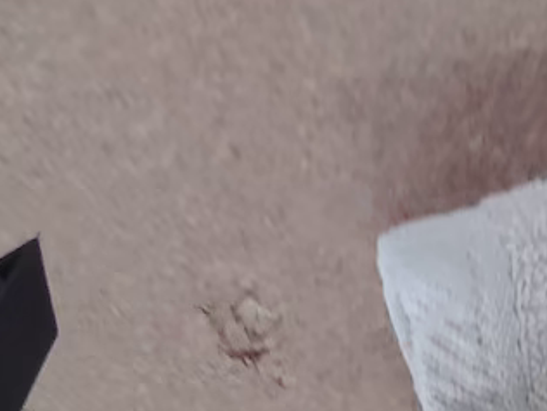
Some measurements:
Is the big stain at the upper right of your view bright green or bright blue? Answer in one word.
Reddish-brown
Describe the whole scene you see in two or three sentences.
I'm looking at a beige, carpet-like surface with a large reddish-brown stain at the upper right and a smaller dark red and whitish mark near the bottom. A white, textured cloth reaches in from the lower right. A black, angular shape is partly visible at the left edge.
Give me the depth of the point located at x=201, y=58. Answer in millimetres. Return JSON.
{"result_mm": 178}
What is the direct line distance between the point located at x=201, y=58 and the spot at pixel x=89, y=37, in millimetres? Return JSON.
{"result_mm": 23}
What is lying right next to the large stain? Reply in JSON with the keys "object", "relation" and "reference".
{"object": "white cloth", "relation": "next to", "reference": "large stain"}
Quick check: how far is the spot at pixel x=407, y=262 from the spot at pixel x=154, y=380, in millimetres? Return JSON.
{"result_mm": 54}
